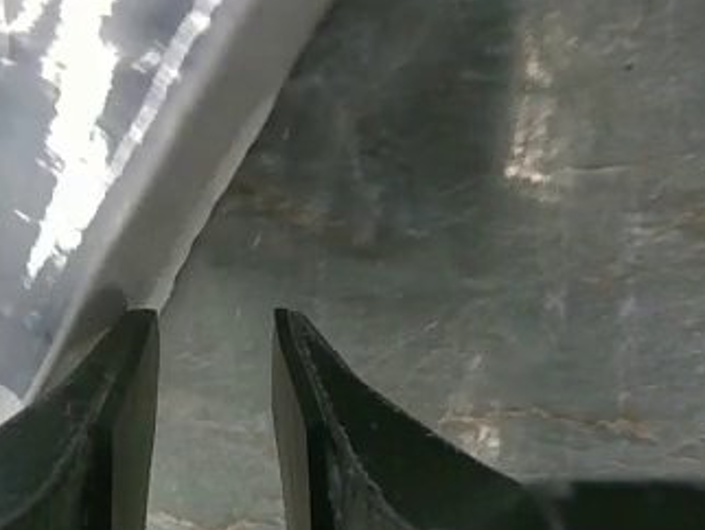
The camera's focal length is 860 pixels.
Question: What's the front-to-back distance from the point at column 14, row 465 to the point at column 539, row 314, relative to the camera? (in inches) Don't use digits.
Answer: three inches

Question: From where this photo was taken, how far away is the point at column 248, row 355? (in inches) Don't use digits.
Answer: seven inches

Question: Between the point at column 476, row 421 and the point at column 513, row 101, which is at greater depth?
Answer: the point at column 476, row 421

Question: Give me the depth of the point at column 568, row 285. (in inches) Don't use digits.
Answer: six inches

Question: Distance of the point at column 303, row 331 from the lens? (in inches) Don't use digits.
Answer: five inches

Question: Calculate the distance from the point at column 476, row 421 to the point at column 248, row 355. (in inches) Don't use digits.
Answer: two inches

